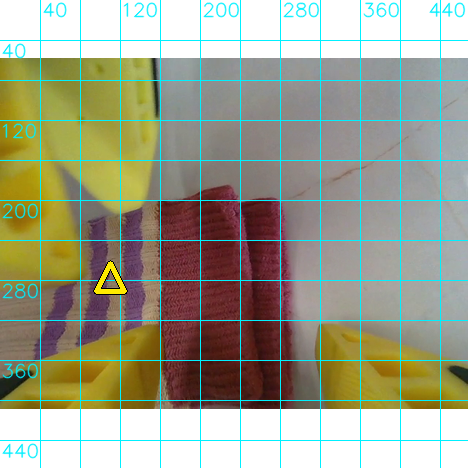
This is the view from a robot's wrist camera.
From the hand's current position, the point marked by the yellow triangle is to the left.
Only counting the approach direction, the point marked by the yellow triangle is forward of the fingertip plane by 37mm.
